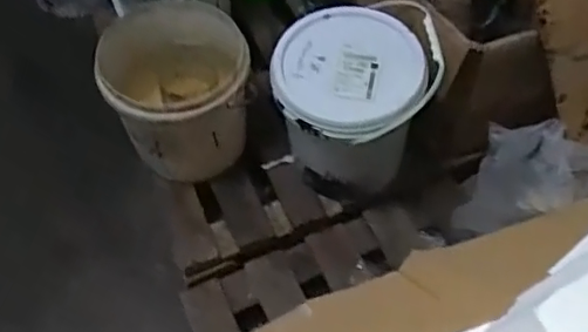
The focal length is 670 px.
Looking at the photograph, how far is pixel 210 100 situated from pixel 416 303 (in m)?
0.536

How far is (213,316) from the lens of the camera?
4.121ft

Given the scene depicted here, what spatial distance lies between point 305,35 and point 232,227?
400mm

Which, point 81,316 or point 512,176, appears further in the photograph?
point 81,316

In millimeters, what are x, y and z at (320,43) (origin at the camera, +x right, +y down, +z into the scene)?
(47, -216, 1189)

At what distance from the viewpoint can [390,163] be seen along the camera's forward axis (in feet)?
4.363

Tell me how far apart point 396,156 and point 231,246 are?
0.372 m

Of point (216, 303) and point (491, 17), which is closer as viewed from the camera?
point (216, 303)

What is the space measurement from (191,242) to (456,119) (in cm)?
56.0

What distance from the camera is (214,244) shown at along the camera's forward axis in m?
1.274

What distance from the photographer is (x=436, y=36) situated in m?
1.116

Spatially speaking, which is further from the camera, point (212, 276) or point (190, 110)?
point (212, 276)

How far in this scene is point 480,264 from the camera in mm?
836

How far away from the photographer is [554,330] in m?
0.505

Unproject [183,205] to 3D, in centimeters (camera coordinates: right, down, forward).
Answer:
(-21.1, 7.6, 127.6)

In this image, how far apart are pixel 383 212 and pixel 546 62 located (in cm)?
41.5

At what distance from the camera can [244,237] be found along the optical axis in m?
1.334

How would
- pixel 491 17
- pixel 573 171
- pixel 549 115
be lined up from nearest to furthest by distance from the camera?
pixel 573 171
pixel 549 115
pixel 491 17

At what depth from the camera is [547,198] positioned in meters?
1.061

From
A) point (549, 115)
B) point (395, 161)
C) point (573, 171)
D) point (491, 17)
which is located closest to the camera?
point (573, 171)

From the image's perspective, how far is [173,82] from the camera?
1.147m

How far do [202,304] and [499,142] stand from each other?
62.7cm

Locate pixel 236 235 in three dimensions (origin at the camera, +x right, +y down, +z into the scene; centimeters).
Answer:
(-11.5, 13.7, 132.2)
